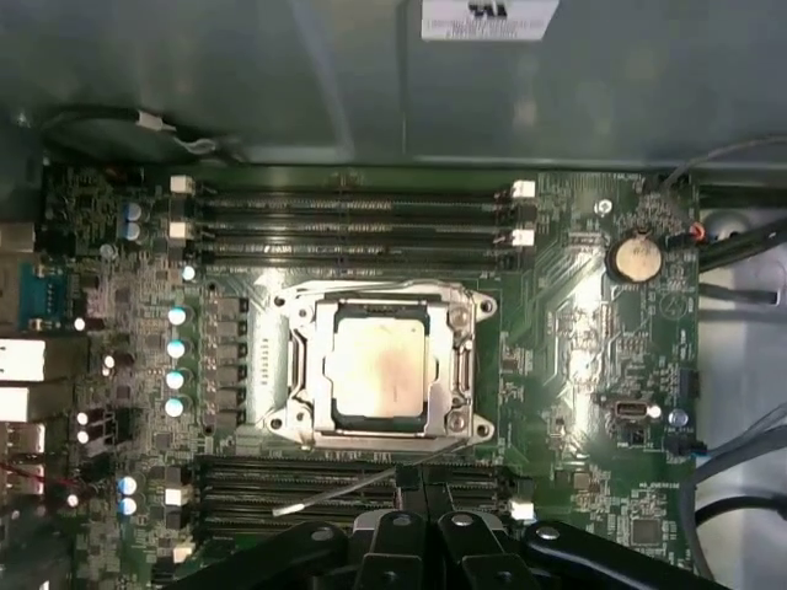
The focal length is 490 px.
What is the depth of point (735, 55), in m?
0.123
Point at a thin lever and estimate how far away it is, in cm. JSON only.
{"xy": [338, 491], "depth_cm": 21.8}
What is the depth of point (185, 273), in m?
0.217
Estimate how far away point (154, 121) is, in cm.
18.4
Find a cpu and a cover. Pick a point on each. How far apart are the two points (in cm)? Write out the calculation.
Cpu: pixel (376, 366), depth ≈ 21.4 cm
Cover: pixel (466, 369), depth ≈ 21.4 cm
Gap in the image plane ≈ 3.9 cm
Depth gap = 21.4 - 21.4 = 0.0 cm
Distance = sqrt(gap in the image plane^2 + depth gap^2) = sqrt(3.9^2 + 0.0^2) = 3.9 cm
